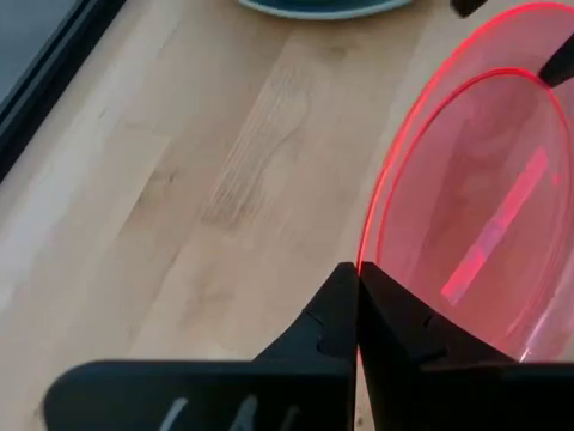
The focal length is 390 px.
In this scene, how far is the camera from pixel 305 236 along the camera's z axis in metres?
0.238

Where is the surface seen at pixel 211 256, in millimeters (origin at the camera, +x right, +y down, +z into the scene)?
(-47, 26, 248)

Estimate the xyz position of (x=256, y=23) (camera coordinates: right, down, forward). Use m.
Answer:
(-0.023, -0.151, 0.308)

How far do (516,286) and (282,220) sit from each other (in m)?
0.135

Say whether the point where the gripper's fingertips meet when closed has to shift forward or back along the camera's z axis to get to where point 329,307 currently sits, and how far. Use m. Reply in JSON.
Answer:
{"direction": "back", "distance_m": 0.032}

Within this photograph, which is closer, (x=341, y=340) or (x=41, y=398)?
(x=341, y=340)

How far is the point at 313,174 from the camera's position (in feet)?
0.827

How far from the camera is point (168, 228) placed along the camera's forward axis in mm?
261

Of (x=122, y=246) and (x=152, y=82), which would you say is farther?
(x=152, y=82)

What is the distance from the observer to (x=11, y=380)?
0.815ft

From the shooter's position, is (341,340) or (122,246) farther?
(122,246)

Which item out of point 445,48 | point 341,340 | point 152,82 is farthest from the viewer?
point 152,82

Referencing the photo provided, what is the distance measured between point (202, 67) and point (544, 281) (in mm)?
271

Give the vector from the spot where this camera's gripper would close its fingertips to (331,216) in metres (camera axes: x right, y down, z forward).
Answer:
(0.009, -0.020, 0.131)

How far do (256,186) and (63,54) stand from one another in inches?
7.89

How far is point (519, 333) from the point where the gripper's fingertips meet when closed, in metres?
0.131

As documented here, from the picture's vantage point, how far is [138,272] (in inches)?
10.04

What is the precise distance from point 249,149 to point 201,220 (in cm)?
5.8

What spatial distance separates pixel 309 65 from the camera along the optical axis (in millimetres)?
283

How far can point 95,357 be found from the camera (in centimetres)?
24.2

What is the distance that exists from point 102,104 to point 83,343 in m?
0.178

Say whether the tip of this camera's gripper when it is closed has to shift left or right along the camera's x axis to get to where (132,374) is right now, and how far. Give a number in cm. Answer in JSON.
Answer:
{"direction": "left", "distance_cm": 3.3}

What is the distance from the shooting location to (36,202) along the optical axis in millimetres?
292

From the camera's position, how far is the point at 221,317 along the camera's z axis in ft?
0.763

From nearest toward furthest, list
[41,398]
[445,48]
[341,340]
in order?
[341,340]
[41,398]
[445,48]

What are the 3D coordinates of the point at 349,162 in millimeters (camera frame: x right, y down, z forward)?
(41, -34, 249)

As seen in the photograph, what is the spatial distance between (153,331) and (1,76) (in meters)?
2.019
